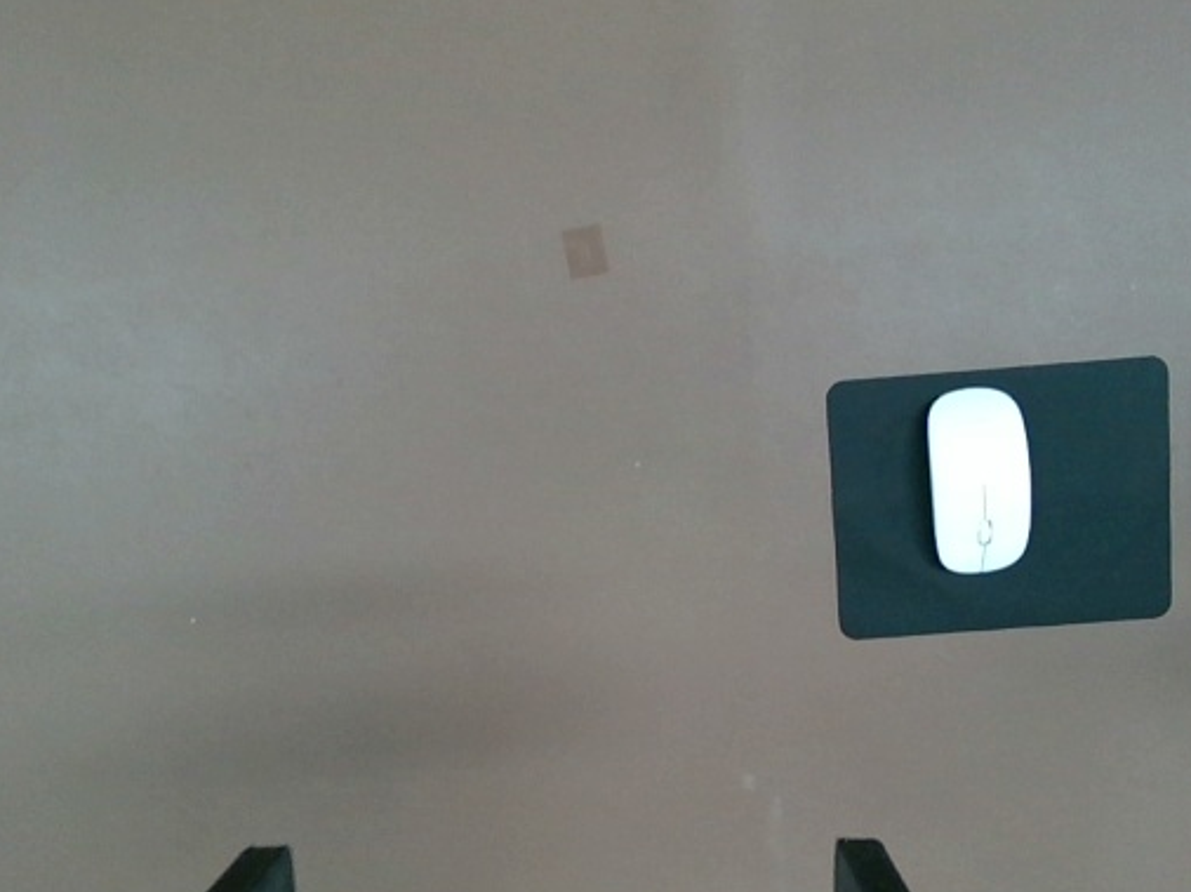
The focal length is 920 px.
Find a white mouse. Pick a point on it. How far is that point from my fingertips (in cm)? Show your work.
Where the fingertips would meet: pixel (569, 858), depth ≈ 16.4 cm
White mouse: pixel (977, 431), depth ≈ 55.4 cm
Ahead = object depth − fingertip depth = 55.4 − 16.4 = 39.0 cm
Right of the fingertips ≈ 22.4 cm
Down from the fingertips ≈ -11.2 cm
Total distance = √(ahead² + right² + down²) = √(39.0² + 22.4² + (-11.2)²) = 46.3 cm
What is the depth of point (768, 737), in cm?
59.2
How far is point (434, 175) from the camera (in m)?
0.549
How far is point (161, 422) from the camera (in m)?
0.577
